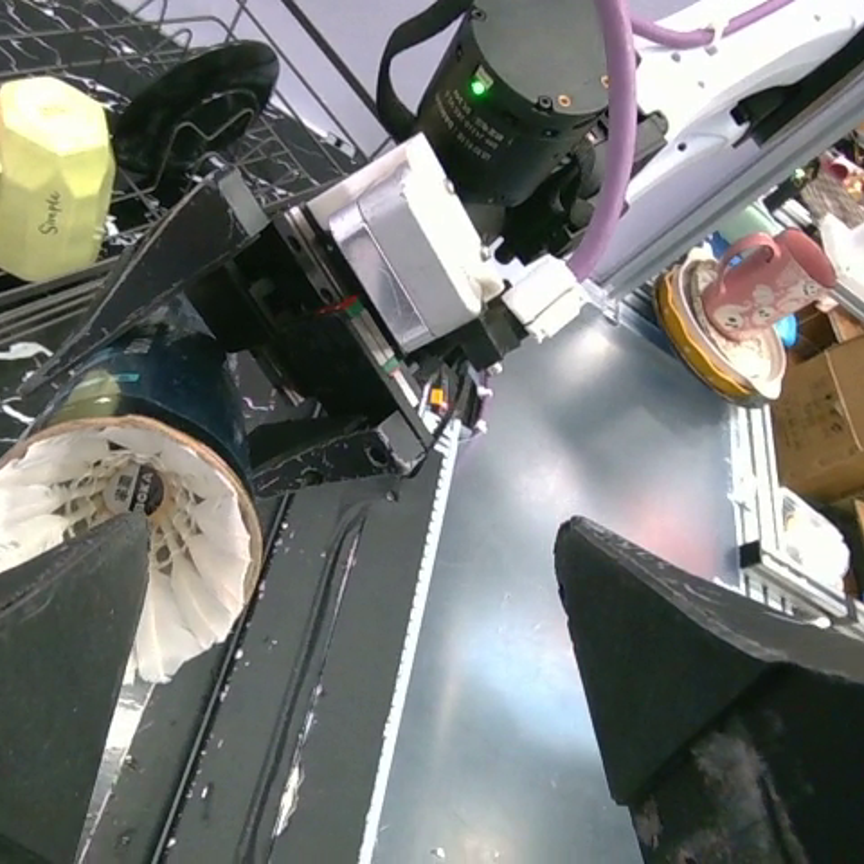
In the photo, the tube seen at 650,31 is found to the right of the gripper.
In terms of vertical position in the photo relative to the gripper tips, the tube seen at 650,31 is further up.
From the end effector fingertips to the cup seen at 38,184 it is 14.4 in.
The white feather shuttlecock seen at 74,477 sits 6.4 in from the camera.
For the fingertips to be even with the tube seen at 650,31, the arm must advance 10.5 in.
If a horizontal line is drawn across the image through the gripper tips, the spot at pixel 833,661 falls below it.
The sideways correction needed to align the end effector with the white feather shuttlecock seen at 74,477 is 2.5 in to the left.
